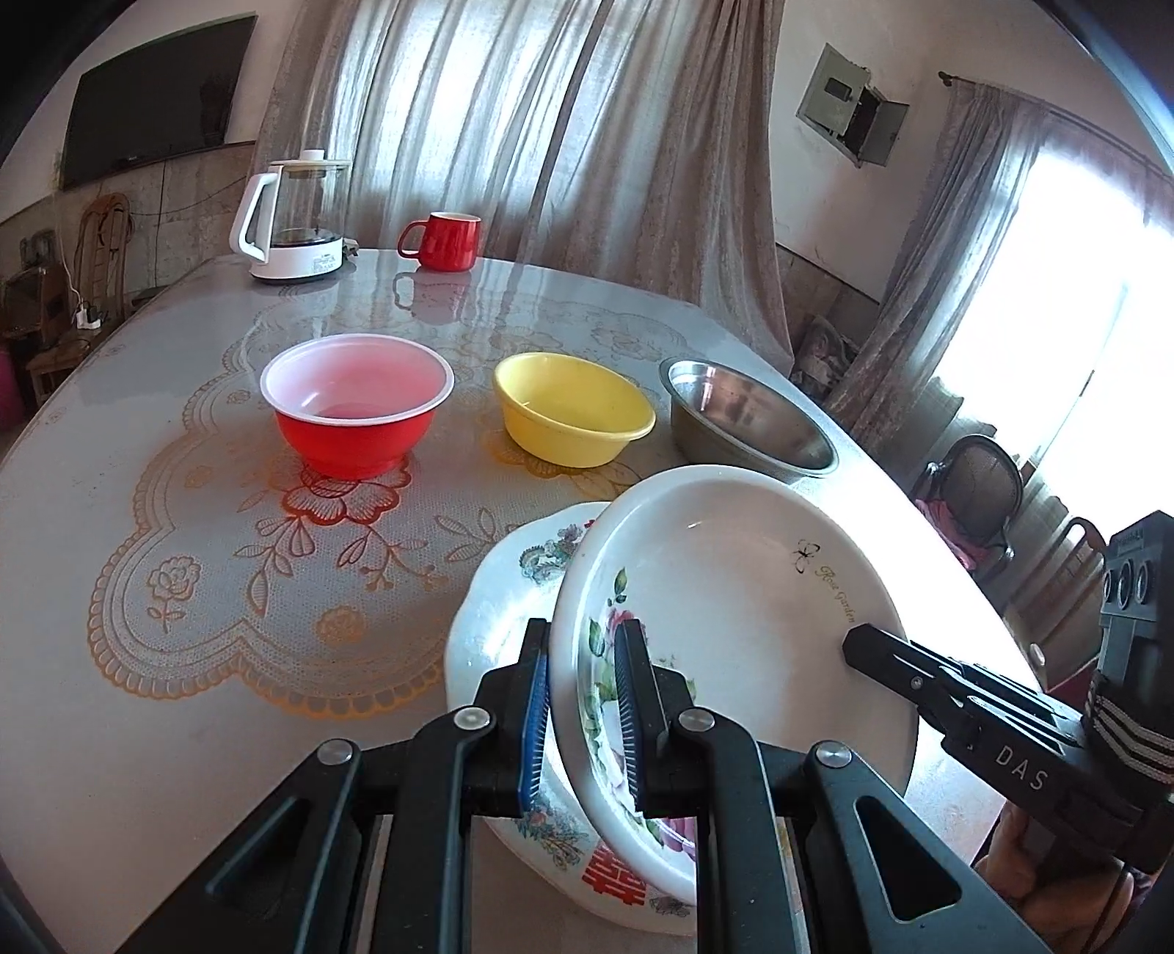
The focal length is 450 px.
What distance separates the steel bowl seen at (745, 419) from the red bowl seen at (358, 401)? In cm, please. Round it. ~33 cm.
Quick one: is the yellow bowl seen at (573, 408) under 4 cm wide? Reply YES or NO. NO.
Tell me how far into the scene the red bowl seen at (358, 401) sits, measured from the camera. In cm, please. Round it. ~27 cm.
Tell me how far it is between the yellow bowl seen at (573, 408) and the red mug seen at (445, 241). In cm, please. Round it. ~42 cm.
